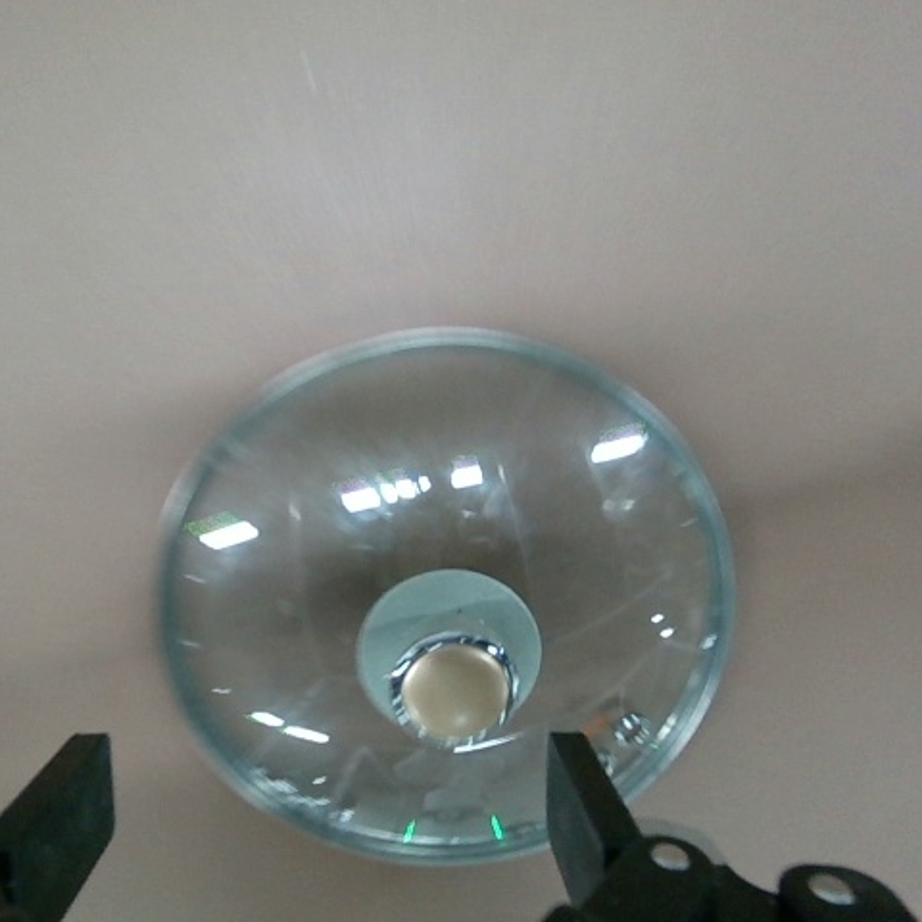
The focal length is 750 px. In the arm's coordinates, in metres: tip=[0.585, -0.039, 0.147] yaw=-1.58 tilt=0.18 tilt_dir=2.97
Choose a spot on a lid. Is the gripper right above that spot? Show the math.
Lid: pixel (335, 577)
Where the gripper would land: (363, 526)
Error right in the image ≈ -0.013 m
Error up in the image ≈ -0.022 m
Image right, in the arm's axes = (cos(yaw), sin(yaw)) = (cos(-1.58), sin(-1.58)) = (-0.009, -1.000)
Image up, in the arm's axes = (-sin(yaw), cos(yaw)) = (1.000, -0.009)
Move = error right * image right + error up * image up = -0.013 * (-0.009, -1.000) + (-0.022) * (1.000, -0.009) = (-0.022, 0.013) m
New position = tip + move = (0.585, -0.039) + (-0.022, 0.013) = (0.563, -0.026) m
Length of the move = sqrt((-0.022)^2 + 0.013^2) = 0.026 m
Lined up (within 0.02 m)? 0.026 >= 0.02, so no
